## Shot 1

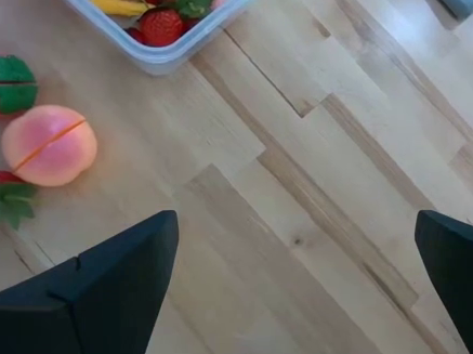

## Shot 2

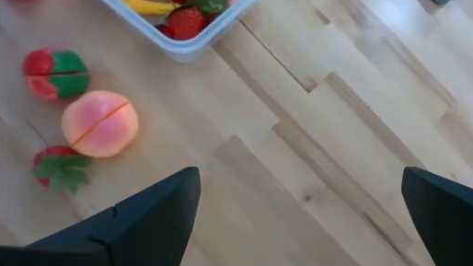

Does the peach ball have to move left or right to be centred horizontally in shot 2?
right
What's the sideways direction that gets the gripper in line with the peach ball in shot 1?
left
